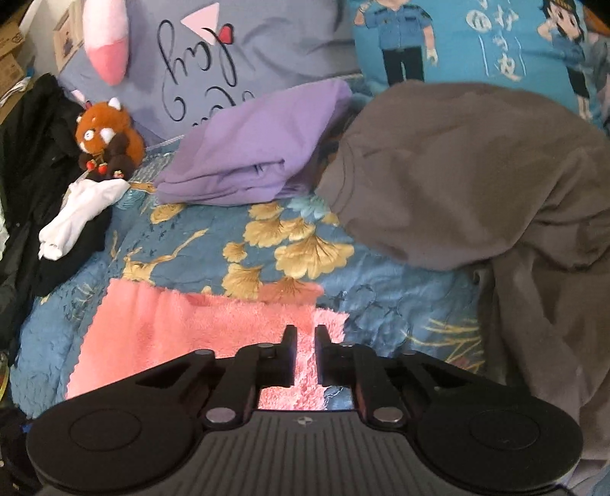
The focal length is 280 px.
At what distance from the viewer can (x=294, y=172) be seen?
0.811ft

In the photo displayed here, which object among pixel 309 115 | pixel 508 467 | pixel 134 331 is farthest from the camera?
pixel 309 115

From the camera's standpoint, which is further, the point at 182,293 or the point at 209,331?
the point at 182,293

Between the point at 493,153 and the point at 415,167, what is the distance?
0.071m

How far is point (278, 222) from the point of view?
0.261 m

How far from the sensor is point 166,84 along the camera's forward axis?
498mm

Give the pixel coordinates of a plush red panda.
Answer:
[107, 141]

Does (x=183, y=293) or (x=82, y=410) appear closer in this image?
(x=82, y=410)

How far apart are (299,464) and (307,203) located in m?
0.241

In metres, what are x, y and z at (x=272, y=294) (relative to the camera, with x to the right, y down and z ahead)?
(-0.027, 0.022, 0.219)

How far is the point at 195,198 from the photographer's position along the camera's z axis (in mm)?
304

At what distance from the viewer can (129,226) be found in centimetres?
48.1

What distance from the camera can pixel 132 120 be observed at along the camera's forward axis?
0.580m

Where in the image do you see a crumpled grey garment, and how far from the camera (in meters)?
(458, 183), 0.191 meters

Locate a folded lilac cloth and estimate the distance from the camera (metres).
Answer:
(252,153), 0.255 metres

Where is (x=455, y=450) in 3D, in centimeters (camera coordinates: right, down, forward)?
(2.9, 3.6, 4.1)

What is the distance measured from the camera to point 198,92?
1.635ft

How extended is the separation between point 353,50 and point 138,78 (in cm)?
52.7

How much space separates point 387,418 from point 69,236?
0.581 metres

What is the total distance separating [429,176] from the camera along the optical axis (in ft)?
0.660
